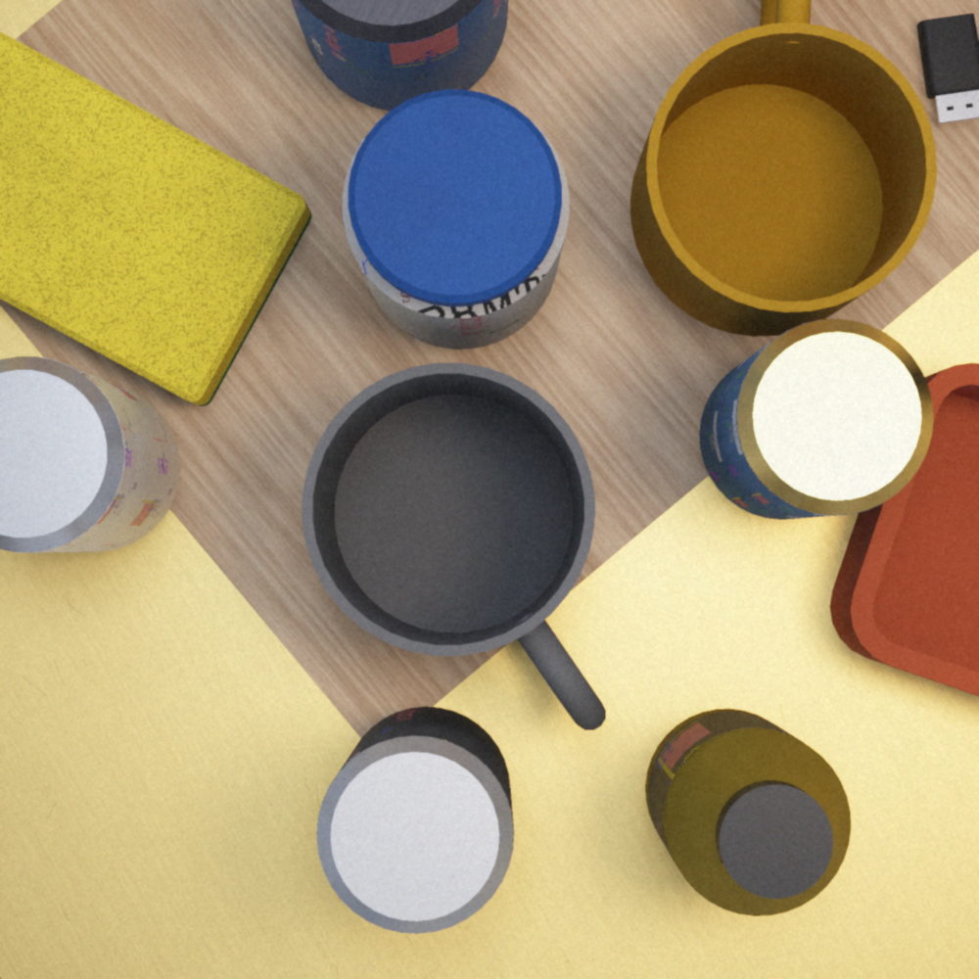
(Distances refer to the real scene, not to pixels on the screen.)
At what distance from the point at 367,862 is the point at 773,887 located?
10.8cm

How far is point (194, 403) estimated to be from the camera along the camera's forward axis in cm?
81.4

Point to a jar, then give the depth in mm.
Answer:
[456, 217], 687 mm

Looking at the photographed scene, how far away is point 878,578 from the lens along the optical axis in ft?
2.547

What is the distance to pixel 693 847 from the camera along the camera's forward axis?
2.328 feet

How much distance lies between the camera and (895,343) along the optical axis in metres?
0.694

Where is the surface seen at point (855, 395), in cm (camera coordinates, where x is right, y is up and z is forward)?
(9.8, 2.5, 69.1)

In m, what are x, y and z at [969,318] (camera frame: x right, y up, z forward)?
(0.154, 0.055, 0.826)

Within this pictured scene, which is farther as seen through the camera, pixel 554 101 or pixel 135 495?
pixel 554 101

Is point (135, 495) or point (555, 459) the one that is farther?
point (555, 459)

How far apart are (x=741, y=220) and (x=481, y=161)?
15.8 centimetres

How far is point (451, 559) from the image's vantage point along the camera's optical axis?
32.29 inches

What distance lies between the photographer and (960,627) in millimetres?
821

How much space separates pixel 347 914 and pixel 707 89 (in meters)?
0.284

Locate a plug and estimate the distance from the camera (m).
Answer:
[951, 66], 0.818 m

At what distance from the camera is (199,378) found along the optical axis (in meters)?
0.795

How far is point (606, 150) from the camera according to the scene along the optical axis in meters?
0.827

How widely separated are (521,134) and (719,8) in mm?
166
